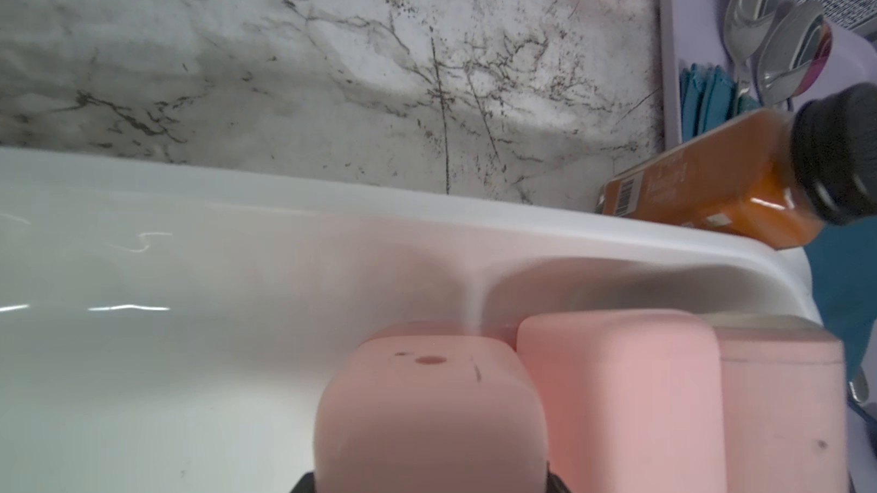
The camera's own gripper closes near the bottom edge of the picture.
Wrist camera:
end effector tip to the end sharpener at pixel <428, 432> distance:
35 mm
